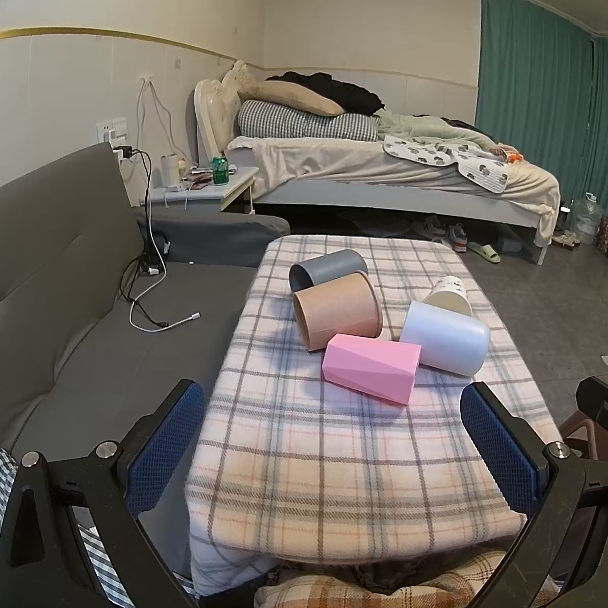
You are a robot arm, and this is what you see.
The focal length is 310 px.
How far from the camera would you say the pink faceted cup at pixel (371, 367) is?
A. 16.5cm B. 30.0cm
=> B
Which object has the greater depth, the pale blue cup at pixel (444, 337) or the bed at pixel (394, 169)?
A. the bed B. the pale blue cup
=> A
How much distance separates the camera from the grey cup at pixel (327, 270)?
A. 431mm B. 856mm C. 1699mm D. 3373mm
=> A
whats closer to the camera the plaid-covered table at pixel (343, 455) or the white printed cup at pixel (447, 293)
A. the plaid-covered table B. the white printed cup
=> A
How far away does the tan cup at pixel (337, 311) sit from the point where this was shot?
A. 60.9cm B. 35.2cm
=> B
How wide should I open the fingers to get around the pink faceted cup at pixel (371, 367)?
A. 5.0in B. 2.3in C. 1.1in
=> B
